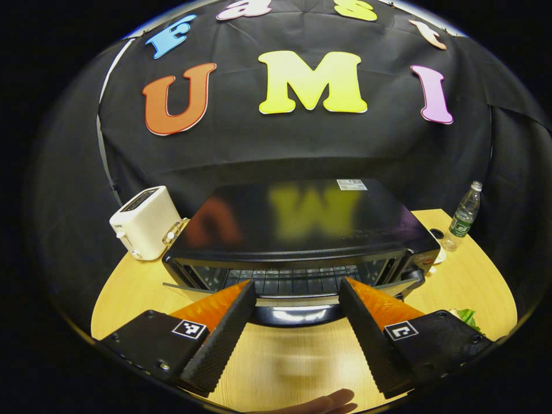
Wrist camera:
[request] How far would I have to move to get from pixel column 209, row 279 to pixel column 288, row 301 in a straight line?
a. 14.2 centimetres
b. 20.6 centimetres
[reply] a
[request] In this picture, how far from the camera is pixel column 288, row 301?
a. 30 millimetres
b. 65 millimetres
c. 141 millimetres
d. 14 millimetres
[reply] c
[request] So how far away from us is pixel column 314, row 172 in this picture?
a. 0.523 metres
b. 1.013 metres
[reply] a
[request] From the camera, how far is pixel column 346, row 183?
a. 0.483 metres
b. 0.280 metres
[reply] b
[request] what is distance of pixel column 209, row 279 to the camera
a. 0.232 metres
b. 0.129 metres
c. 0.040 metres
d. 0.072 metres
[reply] a
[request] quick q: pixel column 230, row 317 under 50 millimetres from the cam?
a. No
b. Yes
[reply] a
